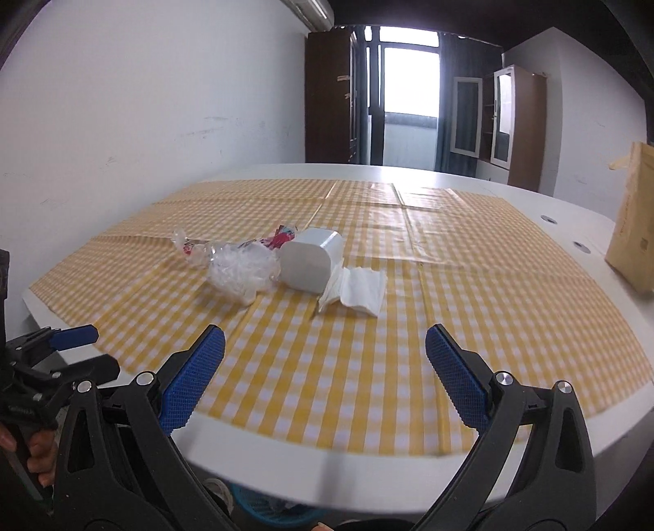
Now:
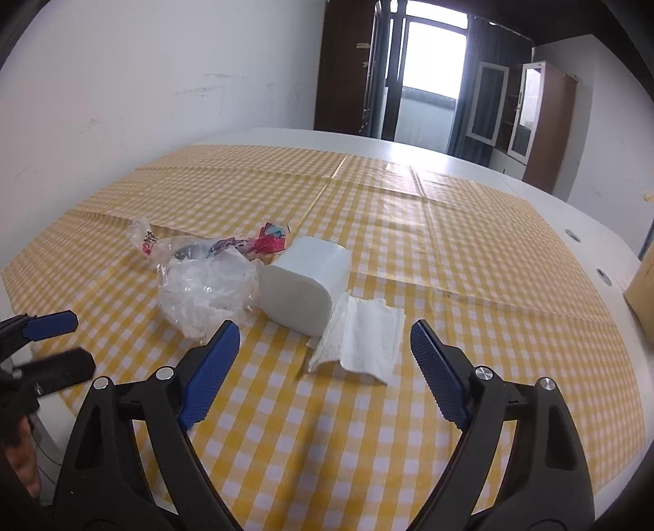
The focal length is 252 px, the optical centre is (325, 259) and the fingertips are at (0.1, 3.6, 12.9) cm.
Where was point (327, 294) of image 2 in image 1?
[328, 257]
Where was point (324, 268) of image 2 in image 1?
[325, 243]
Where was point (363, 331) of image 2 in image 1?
[356, 283]
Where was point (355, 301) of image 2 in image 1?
[349, 269]
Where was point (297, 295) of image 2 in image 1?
[307, 261]
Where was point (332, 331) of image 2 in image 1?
[333, 283]
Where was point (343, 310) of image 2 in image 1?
[340, 272]
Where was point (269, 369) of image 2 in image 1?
[291, 314]
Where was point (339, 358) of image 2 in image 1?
[339, 299]
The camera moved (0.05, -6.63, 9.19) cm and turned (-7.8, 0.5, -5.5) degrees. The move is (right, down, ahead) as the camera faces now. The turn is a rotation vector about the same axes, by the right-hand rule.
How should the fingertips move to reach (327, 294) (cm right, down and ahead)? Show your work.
Same point in image 1: (328, 257)
Lens distortion: small
With the camera's turn undone = (328, 257) rotated by (7.8, -0.5, 5.5) degrees = (328, 223)
Parallax in y = 223 - 294 = -71 px
Pixels from centre = 223 - 259 = -36 px
Depth = (focal length * move down - pixels from centre * move ahead) / parallax = (252 * (-6.63) - (-36) * 9.19) / (-71) = (-1670.76 - (-330.84)) / (-71) = -1339.92 / (-71) = 18.9 cm
Right of the camera = (x - centre x) * depth / focal length = (327 - 325) * 18.9 / 252 = 0.1 cm
Down from the camera = (y - centre y) * depth / focal length = (294 - 259) * 18.9 / 252 = 2.6 cm
Offset = (right, down, depth) - fingertips = (0.1, 2.6, 18.9) - (0.1, 3.6, 12.9) = (0.0, -1.0, 6.0) cm
Between the fingers? no
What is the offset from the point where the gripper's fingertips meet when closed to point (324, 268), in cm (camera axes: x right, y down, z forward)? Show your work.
Same point in image 1: (325, 243)
Lens distortion: small
With the camera's turn undone = (325, 243) rotated by (7.8, -0.5, 5.5) degrees = (326, 208)
Parallax in y = 208 - 268 = -60 px
Pixels from centre = 208 - 259 = -51 px
Depth = (focal length * move down - pixels from centre * move ahead) / parallax = (252 * (-6.63) - (-51) * 9.19) / (-60) = (-1670.76 - (-468.69)) / (-60) = -1202.07 / (-60) = 20.0 cm
Right of the camera = (x - centre x) * depth / focal length = (324 - 325) * 20.0 / 252 = -0.1 cm
Down from the camera = (y - centre y) * depth / focal length = (268 - 259) * 20.0 / 252 = 0.7 cm
Offset = (right, down, depth) - fingertips = (-0.1, 0.7, 20.0) - (0.1, 3.6, 12.9) = (-0.2, -2.9, 7.1) cm
Between the fingers? no
